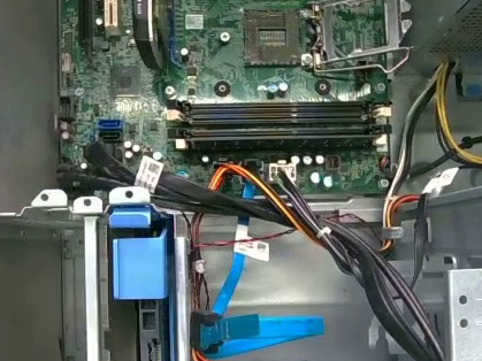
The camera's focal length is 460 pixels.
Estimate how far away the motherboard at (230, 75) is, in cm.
34.3
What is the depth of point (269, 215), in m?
0.288
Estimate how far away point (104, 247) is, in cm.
20.5
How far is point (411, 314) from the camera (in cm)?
24.8
